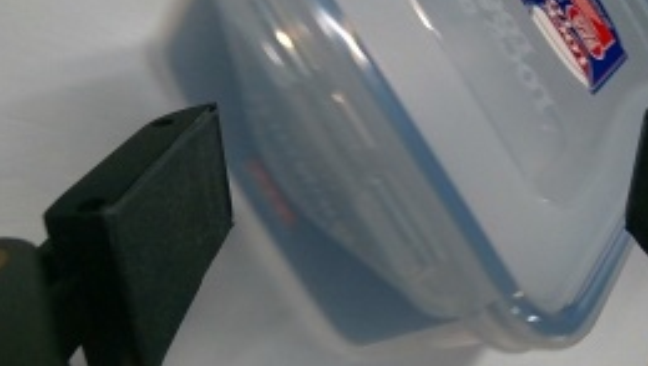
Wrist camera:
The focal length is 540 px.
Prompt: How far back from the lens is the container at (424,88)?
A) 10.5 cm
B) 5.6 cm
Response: A

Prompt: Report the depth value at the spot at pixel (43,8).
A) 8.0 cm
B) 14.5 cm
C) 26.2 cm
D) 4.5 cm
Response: B

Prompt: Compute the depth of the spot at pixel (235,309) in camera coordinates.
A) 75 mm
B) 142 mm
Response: B

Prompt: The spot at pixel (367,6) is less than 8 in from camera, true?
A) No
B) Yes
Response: B

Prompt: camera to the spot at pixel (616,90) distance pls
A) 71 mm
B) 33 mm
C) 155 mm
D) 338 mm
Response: C

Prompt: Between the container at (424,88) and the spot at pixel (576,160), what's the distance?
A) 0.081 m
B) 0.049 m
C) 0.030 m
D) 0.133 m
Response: B

